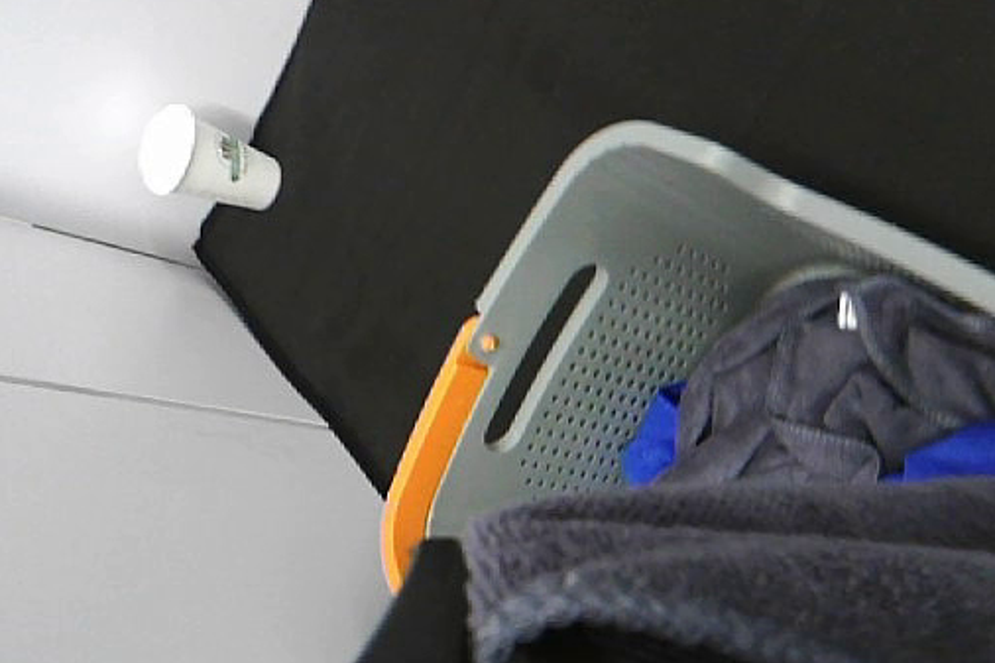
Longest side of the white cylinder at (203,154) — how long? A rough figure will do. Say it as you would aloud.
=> one hundred forty-two millimetres
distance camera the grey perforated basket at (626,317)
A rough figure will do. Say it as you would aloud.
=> five hundred fourteen millimetres
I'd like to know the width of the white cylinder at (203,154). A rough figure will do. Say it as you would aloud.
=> seventy-five millimetres
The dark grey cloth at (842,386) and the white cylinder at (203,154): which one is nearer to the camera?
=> the dark grey cloth
